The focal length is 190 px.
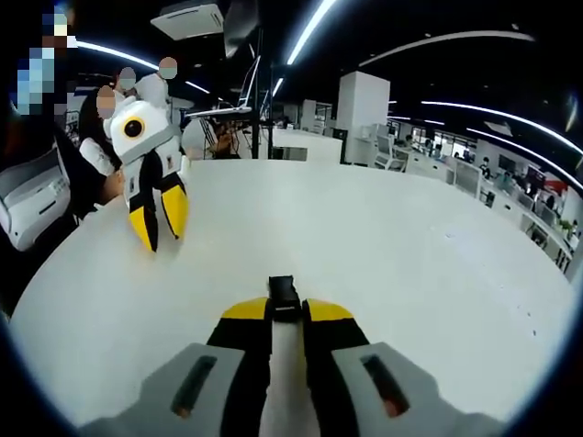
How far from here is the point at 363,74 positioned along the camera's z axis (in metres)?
3.270

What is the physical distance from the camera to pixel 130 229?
19.7 centimetres

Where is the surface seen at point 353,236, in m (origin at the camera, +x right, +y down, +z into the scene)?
(0.079, 0.023, 0.234)

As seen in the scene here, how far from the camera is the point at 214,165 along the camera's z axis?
0.523 metres

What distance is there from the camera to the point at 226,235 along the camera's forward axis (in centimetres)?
21.4

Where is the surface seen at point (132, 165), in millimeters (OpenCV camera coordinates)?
(-195, -64, 170)

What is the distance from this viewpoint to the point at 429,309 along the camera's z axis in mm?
127

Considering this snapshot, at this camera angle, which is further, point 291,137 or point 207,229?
point 291,137

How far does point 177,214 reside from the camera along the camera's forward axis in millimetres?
159

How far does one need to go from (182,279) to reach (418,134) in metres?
5.863

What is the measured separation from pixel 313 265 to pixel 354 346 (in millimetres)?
120

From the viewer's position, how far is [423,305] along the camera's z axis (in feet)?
0.437

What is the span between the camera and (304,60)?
137.04 inches

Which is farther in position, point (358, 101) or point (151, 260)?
point (358, 101)

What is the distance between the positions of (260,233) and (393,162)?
323.8cm

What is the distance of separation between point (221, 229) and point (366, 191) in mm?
322

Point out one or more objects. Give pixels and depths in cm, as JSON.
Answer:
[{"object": "white table", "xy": [391, 244], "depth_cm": 22.2}]

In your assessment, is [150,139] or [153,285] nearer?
[153,285]
